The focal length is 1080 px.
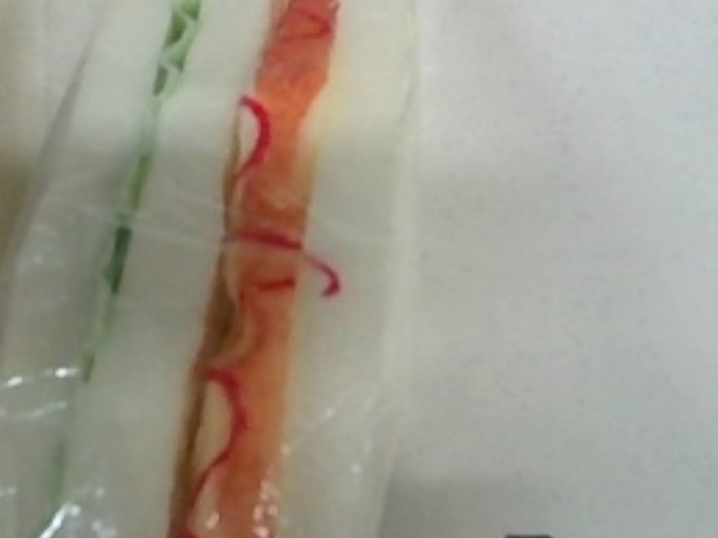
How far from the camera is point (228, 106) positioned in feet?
0.552

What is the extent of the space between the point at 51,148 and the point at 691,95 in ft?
0.388

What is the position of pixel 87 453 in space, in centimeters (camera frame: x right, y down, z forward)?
(-3.3, 2.2, 13.1)

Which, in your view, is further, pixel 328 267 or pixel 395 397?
pixel 395 397

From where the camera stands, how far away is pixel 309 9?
7.15 inches

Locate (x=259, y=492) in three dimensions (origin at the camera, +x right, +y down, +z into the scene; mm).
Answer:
(-12, 27, 131)

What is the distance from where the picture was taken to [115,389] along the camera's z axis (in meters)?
0.137

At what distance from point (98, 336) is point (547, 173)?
0.101 meters

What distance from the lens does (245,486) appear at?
0.131 metres

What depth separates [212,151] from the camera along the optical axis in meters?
0.162

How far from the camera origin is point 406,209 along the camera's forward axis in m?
0.211

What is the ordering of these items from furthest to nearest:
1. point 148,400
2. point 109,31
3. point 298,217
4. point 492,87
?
1. point 492,87
2. point 109,31
3. point 298,217
4. point 148,400

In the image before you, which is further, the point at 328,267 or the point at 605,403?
the point at 605,403

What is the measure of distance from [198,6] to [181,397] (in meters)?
0.078

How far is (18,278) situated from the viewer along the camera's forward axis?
148 millimetres

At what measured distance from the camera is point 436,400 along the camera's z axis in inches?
8.62

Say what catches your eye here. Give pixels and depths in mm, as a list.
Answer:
- sandwich (234, 331): 145 mm
